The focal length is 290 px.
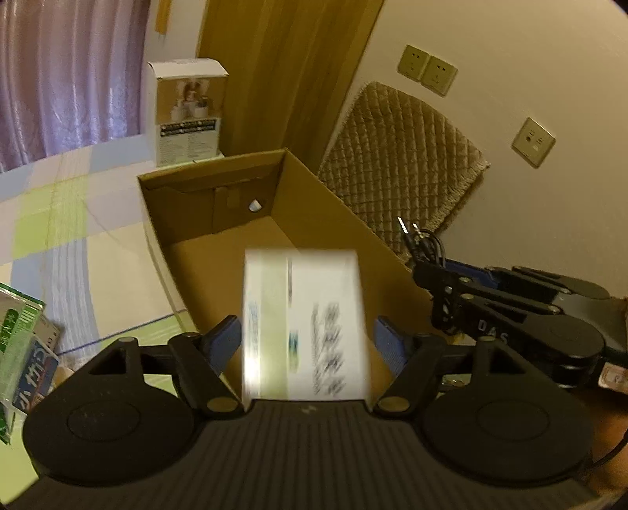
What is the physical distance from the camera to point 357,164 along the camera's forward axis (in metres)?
0.798

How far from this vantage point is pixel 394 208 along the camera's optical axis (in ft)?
2.424

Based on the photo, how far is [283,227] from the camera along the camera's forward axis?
1.496 feet

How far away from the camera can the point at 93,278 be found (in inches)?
12.22

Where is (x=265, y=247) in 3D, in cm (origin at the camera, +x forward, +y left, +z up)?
(43.3, 6.4, 0.7)

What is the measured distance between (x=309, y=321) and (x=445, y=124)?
642mm

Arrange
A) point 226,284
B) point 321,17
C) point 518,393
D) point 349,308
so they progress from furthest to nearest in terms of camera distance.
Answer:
point 321,17 → point 226,284 → point 349,308 → point 518,393

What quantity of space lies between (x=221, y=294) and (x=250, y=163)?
0.564 feet

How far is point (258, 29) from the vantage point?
0.510 meters

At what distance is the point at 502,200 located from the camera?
0.577 m

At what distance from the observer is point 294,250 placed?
1.455 ft

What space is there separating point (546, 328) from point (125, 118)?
159.8cm

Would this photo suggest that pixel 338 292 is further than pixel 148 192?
No

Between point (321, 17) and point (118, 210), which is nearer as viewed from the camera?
point (118, 210)

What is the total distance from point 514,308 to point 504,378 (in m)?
0.083

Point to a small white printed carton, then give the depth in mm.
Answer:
(314, 282), 143 mm

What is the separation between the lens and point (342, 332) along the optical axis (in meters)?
0.132

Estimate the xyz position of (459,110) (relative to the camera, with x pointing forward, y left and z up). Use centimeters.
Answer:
(58.7, -36.4, 34.3)

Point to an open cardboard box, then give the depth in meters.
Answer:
(325, 219), 0.371 meters
